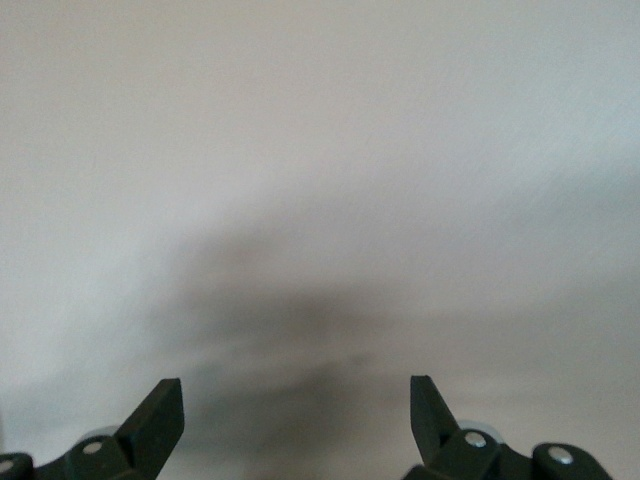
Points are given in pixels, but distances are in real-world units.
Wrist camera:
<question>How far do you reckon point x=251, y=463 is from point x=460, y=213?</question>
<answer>about 8in</answer>
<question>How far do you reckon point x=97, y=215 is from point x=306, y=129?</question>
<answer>about 7in</answer>
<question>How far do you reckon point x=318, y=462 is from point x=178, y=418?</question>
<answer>about 5in</answer>
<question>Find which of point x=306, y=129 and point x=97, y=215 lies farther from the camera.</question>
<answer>point x=97, y=215</answer>
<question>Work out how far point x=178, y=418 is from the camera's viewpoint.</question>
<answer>about 6in</answer>
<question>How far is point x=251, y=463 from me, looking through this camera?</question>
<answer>about 10in</answer>
